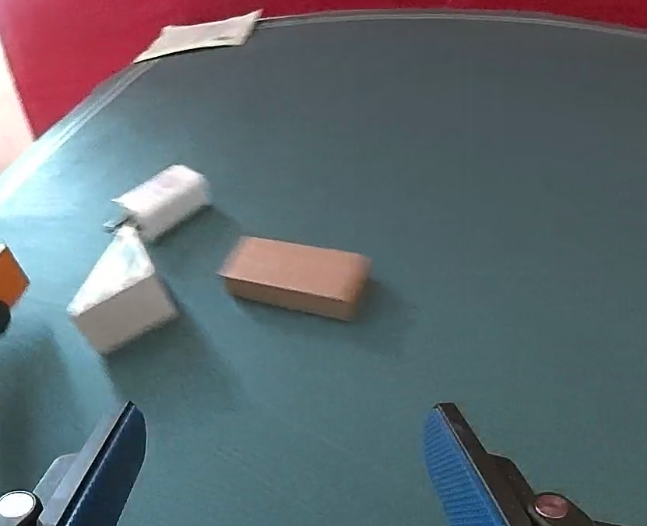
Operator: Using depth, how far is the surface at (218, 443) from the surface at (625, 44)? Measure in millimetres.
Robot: Best guess: 523 mm.
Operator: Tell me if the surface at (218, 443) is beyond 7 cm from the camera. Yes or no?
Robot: yes
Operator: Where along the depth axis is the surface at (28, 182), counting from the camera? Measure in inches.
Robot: Depth: 13.7 in.
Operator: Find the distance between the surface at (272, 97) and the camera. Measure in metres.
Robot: Its depth is about 0.372 m.
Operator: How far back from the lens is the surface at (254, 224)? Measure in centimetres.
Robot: It's roughly 25.2 cm from the lens.
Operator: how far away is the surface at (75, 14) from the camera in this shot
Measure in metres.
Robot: The depth is 0.644 m.
